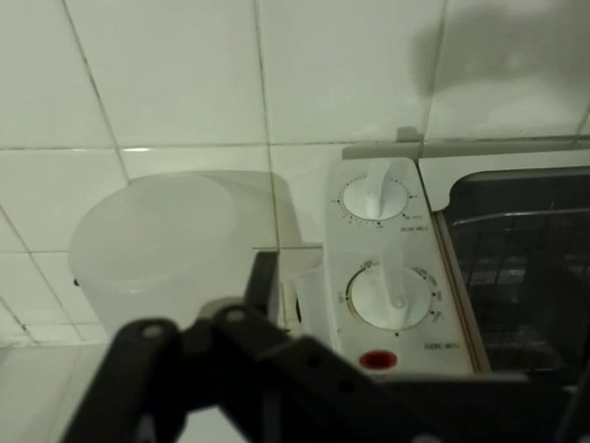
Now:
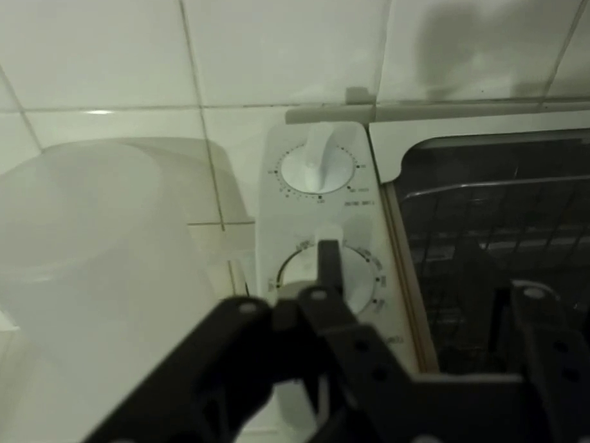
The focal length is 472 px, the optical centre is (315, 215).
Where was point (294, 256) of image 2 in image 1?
[359, 273]
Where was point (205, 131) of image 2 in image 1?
[270, 165]
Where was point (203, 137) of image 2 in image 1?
[268, 170]
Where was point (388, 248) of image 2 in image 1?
[442, 267]
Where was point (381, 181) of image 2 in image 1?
[432, 209]
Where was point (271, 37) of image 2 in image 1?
[334, 85]
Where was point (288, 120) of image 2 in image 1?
[344, 156]
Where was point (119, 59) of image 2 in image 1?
[204, 104]
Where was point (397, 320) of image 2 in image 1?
[452, 329]
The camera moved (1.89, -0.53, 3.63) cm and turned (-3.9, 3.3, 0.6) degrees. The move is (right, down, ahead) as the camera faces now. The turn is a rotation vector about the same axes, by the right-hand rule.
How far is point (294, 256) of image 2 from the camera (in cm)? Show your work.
Match in image 1: (359, 273)
Lens distortion: small
With the camera's turn undone = (359, 273) rotated by (3.9, -3.3, -0.6) degrees = (332, 240)
Parallax in x = 332 - 294 = 38 px
Pixels from centre = 332 - 315 = 17 px
Depth = (focal length * move right - pixels from centre * move ahead) / parallax = (472 * 1.89 - 17 * 3.63) / 38 = (892.08 - 61.71) / 38 = 830.37 / 38 = 21.9 cm
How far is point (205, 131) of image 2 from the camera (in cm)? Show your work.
Match in image 1: (270, 165)
Lens distortion: small
With the camera's turn undone = (270, 165) rotated by (3.9, -3.3, -0.6) degrees = (241, 132)
Parallax in x = 241 - 205 = 36 px
Pixels from centre = 241 - 315 = -74 px
Depth = (focal length * move right - pixels from centre * move ahead) / parallax = (472 * 1.89 - (-74) * 3.63) / 36 = (892.08 - (-268.62)) / 36 = 1160.7 / 36 = 32.2 cm
